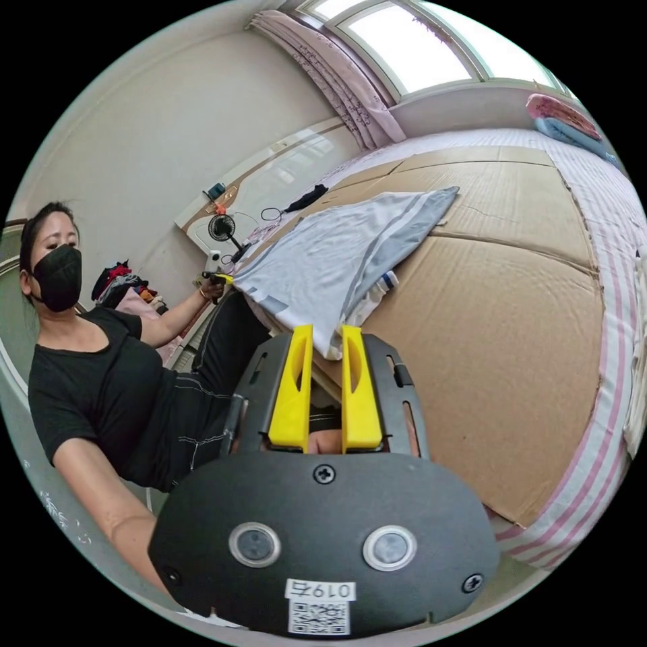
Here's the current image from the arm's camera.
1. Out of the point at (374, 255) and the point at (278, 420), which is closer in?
It's the point at (278, 420).
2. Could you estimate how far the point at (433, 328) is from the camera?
180mm or so.
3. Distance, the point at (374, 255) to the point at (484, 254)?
Somewhere around 159mm.
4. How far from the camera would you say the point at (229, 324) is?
677mm or so.
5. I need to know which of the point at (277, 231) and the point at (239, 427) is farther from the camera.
The point at (277, 231) lies farther out.
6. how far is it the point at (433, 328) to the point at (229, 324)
That's roughly 691mm.
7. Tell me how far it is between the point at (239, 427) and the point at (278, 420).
They're about 16mm apart.
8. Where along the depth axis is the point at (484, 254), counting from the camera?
Roughly 180mm.
